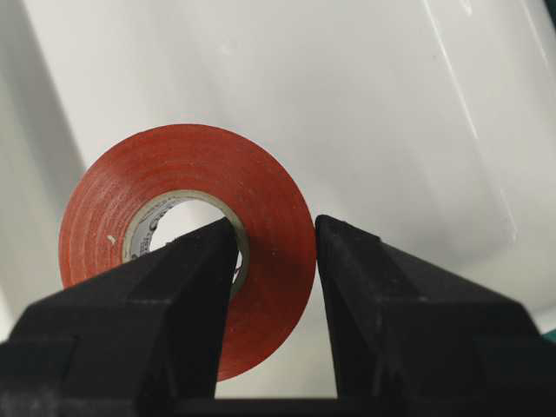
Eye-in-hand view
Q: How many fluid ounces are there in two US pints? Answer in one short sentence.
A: There are 32 US fluid ounces in two US pints.
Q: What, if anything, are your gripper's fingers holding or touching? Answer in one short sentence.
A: They appear to be touching or gripping the edge of a roll of red tape.
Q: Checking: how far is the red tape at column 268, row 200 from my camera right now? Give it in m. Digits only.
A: 0.142
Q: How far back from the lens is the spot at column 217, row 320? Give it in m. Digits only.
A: 0.133
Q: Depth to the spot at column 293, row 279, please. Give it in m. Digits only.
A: 0.143
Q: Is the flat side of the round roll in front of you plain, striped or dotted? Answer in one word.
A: Plain
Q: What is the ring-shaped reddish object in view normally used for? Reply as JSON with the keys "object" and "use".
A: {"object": "roll of tape", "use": "sticking or sealing things together"}
